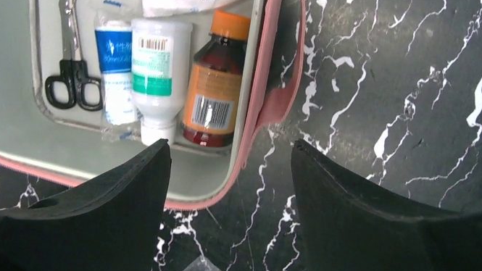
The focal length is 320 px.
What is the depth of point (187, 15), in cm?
24.3
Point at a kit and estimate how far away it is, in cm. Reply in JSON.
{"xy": [277, 109], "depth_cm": 22.8}
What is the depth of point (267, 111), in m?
0.23
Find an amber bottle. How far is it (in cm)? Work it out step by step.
Location: (216, 82)
Endpoints: (204, 145), (226, 13)
Size in the image = √((226 − 204)² + (145 − 13)²) = 134 px
Real size ≈ 9.8 cm
Distance from the camera = focal length × real size / size in the image = 320 × 9.8 / 134 = 23.4 cm
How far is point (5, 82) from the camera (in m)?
0.27
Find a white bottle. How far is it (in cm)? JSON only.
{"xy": [160, 75], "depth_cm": 23.1}
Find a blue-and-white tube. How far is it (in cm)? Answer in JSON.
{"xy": [116, 65], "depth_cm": 24.7}
